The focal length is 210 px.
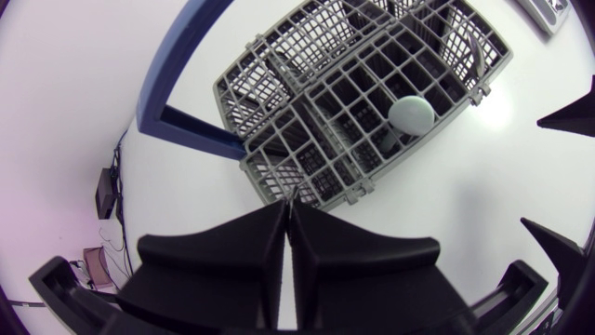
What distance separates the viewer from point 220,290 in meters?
0.033

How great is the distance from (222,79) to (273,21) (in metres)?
0.213

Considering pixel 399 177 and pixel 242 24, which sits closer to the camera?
pixel 399 177

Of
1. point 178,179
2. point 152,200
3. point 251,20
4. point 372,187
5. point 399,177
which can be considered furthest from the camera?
point 152,200

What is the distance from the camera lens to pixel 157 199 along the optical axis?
1.374 ft

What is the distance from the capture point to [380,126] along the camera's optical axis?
0.377ft

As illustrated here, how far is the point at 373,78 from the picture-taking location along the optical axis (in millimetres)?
119

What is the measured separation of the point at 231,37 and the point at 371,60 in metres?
0.334

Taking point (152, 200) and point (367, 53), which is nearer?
point (367, 53)

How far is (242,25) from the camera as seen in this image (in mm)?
351

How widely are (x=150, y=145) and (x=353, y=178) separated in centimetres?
52.2

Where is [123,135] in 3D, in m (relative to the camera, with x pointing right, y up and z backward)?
(-0.582, 0.058, -0.572)

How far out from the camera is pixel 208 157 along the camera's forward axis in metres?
0.344

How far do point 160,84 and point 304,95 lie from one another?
0.092 m

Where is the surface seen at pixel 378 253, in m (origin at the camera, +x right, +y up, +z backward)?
(0.019, -0.021, -0.037)

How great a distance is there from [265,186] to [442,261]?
0.219 m

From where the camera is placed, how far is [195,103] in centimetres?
38.0

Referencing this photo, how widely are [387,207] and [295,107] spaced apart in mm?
157

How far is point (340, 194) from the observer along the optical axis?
11.9cm

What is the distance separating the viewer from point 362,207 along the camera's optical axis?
0.735 feet

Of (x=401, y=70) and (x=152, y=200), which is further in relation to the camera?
(x=152, y=200)

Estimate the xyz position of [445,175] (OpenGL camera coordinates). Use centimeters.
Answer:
(17.2, -2.6, -18.4)

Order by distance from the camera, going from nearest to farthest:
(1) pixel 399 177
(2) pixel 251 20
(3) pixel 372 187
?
1. (3) pixel 372 187
2. (1) pixel 399 177
3. (2) pixel 251 20
